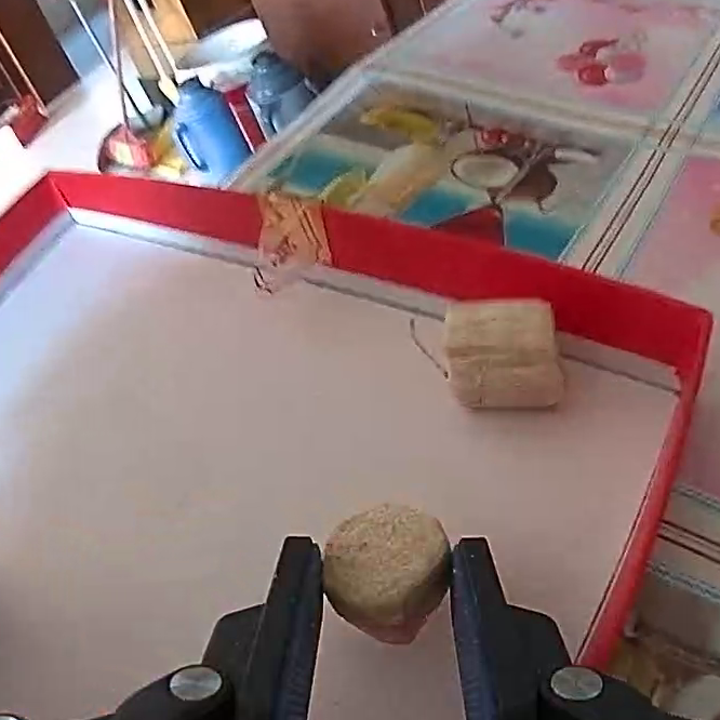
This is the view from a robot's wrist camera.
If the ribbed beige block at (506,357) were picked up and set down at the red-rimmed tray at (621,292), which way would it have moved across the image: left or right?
right

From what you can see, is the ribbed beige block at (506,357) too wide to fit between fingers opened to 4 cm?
No.

